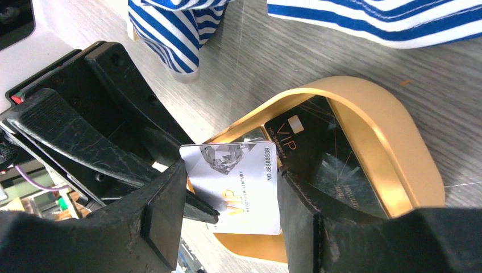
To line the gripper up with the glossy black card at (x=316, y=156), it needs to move 5 cm to the right.
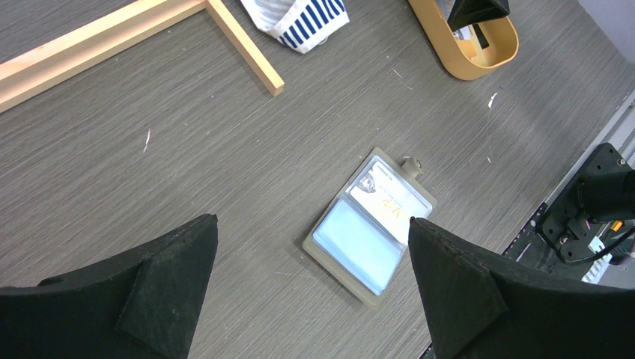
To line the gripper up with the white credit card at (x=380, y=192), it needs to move 7 cm to the right.
